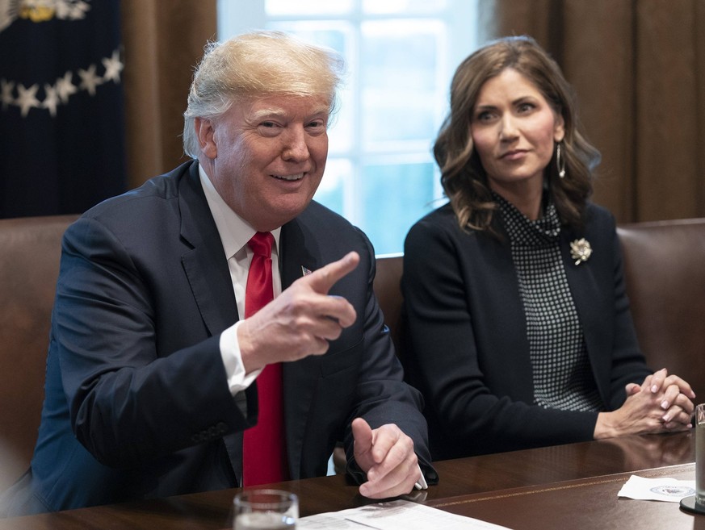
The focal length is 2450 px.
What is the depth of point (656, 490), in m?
3.126
